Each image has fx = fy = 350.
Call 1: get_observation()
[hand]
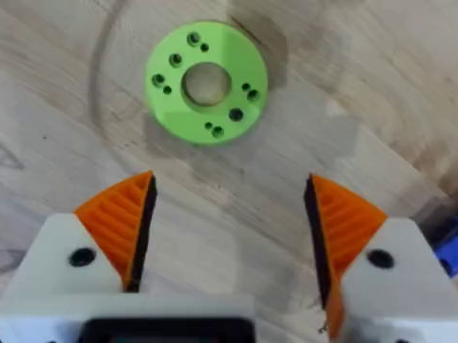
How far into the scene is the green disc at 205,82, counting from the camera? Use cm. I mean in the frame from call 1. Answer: about 26.3 centimetres
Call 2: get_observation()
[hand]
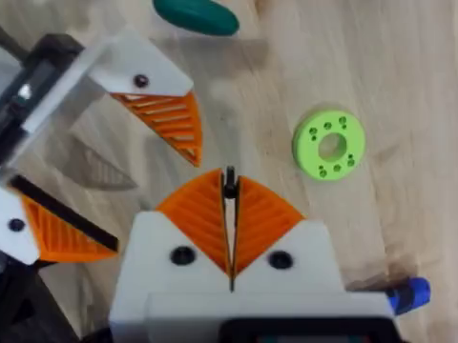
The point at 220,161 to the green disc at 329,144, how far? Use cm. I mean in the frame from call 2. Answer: about 14.0 centimetres
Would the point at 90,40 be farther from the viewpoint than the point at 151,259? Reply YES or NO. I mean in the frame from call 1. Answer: NO
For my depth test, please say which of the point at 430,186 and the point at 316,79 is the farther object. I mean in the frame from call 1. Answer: the point at 430,186
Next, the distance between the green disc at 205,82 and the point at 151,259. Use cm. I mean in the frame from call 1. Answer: about 18.6 centimetres
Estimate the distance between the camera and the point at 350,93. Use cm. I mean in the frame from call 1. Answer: about 27.6 centimetres
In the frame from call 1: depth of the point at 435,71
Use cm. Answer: about 27.1 centimetres
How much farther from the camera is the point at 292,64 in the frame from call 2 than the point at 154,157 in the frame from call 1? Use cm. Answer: 11.3 centimetres
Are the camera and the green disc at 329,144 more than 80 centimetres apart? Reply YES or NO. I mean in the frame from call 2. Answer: NO
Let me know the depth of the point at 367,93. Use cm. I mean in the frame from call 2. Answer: about 43.6 centimetres
